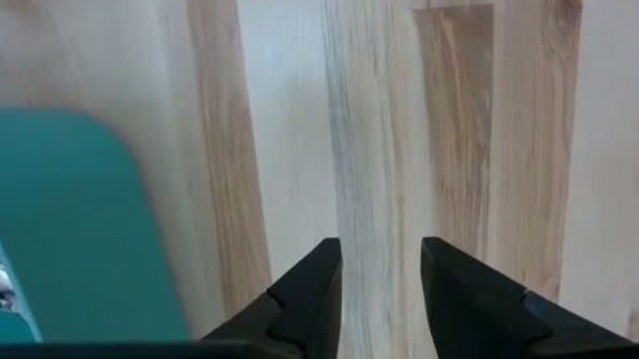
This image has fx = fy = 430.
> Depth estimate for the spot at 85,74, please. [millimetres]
245mm
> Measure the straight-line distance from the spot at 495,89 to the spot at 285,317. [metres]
0.198m
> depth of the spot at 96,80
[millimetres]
245mm
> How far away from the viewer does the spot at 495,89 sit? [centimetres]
22.3cm
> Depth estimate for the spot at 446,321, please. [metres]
0.086m
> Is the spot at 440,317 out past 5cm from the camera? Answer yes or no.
Yes
